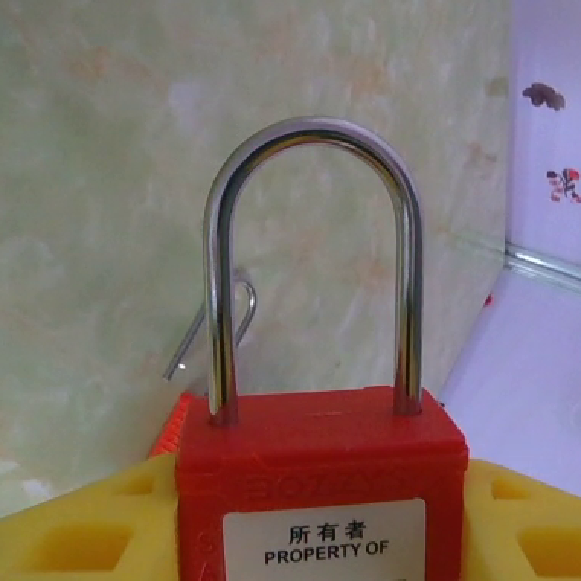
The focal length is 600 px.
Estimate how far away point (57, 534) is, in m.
0.067
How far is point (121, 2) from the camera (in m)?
0.177
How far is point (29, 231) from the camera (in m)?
0.177
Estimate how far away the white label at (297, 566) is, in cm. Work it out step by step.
Actual size: about 2.6 cm
Edges: (226, 566), (424, 566)
Size in the image = 424 - 226 = 198 px
Distance from the camera = focal length * actual size / size in the image = 600 * 2.6 / 198 = 7.9 cm
